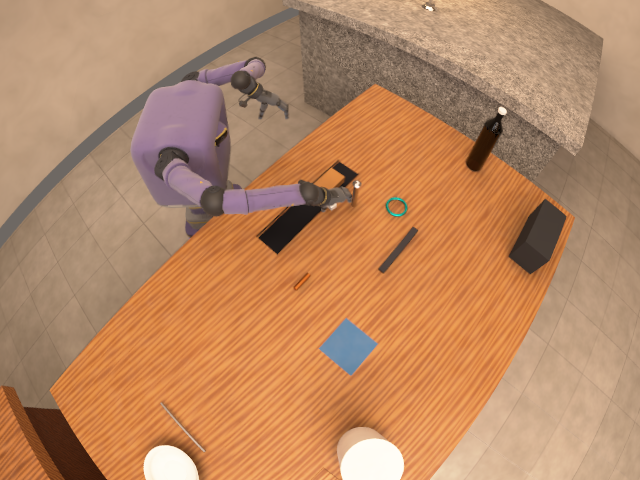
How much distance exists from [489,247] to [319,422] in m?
0.881

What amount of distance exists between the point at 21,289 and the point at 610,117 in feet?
21.515

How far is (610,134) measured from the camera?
2.857m

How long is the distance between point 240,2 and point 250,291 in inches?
150.63

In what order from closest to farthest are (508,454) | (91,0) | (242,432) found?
(242,432)
(508,454)
(91,0)

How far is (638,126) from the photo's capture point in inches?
96.84

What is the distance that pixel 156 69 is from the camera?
3.057 meters

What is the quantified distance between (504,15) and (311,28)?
1535 mm

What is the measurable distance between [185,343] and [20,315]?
94.91 inches

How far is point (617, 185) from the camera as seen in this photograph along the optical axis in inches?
98.98

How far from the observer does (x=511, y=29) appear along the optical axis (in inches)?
69.92

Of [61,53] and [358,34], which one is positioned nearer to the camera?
[358,34]

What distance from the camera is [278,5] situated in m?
3.703

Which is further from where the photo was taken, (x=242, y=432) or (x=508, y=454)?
(x=508, y=454)

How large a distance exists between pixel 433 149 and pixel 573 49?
189.0 cm

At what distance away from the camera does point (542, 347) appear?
1893mm

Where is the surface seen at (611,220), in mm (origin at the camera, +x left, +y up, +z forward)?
(-2829, 189, 2329)

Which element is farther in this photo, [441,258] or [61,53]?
[61,53]

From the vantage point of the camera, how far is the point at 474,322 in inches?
40.96

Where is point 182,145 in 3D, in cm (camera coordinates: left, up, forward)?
(50.1, 34.4, 110.1)

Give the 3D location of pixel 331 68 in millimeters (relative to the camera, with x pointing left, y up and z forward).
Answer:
(-89, 1330, 2330)

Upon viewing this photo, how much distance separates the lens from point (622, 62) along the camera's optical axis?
215.6cm

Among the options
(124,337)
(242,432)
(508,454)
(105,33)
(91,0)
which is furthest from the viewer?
(105,33)
